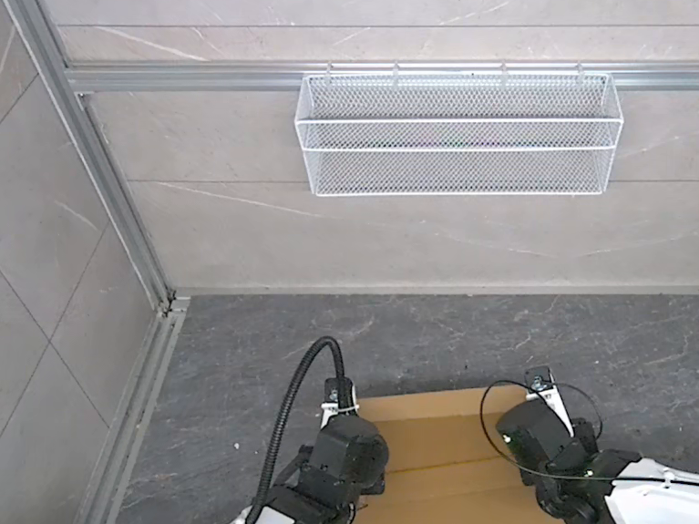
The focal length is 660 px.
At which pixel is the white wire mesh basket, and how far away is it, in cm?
(395, 132), 91.9 cm
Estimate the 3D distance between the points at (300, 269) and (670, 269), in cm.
69.2
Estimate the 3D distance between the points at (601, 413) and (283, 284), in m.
0.640
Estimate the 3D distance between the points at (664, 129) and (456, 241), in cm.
39.0
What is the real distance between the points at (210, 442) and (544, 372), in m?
0.548
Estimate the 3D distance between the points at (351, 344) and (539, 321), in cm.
33.8
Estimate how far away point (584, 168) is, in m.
0.999
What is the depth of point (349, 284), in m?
1.268
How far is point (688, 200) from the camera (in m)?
1.131
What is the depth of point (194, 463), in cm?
100.7
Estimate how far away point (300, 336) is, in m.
1.174
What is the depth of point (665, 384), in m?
1.108
